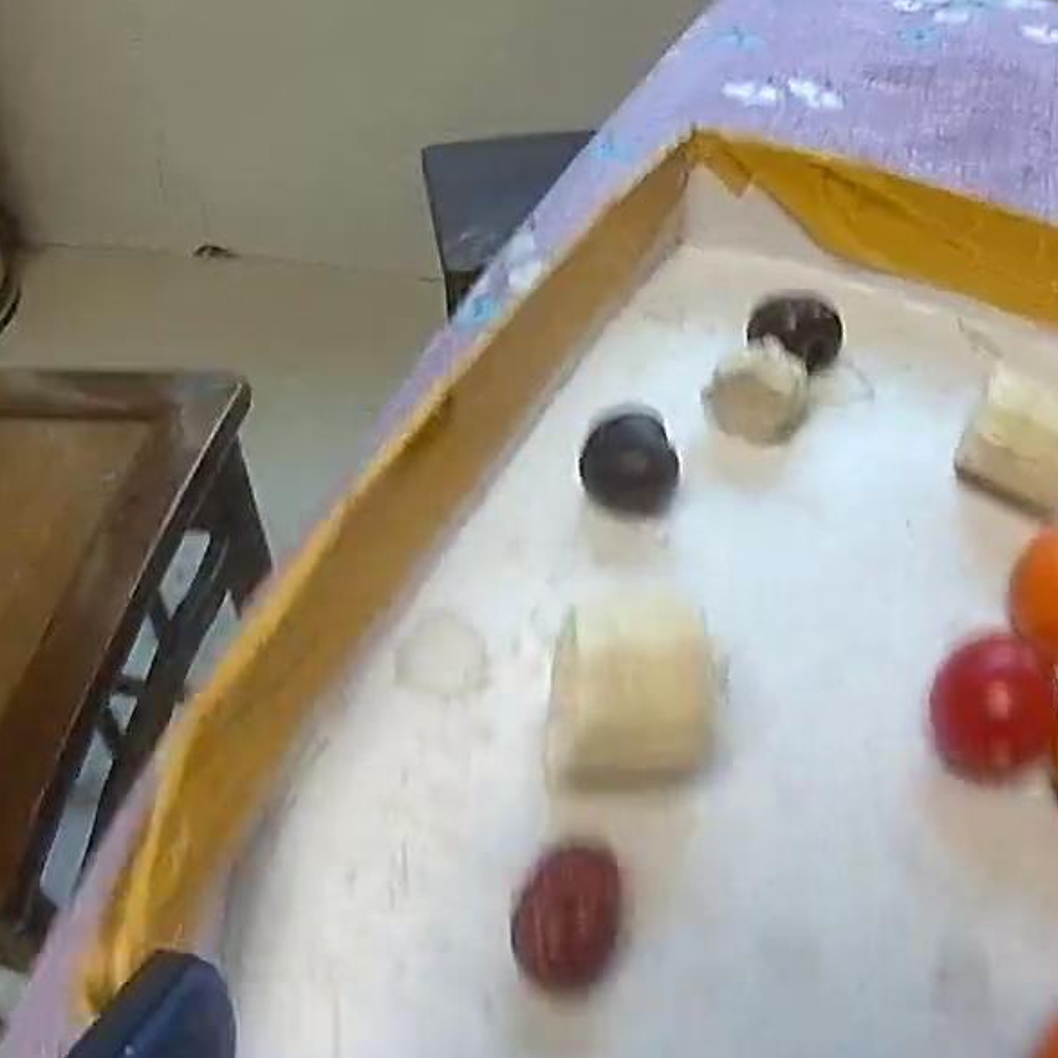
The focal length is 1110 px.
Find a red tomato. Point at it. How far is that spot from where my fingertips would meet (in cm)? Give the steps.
Where the fingertips would meet: at (684, 926), depth ≈ 13.1 cm
Red tomato: at (999, 701), depth ≈ 22.0 cm
Forward = object depth − fingertip depth = 22.0 − 13.1 = 8.9 cm
Right of the fingertips ≈ 6.4 cm
Down from the fingertips ≈ -2.2 cm
Straight-line distance = √(forward² + right² + down²) = √(8.9² + 6.4² + (-2.2)²) = 11.2 cm
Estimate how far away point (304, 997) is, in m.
0.189
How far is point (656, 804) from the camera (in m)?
0.224
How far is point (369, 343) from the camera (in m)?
1.560
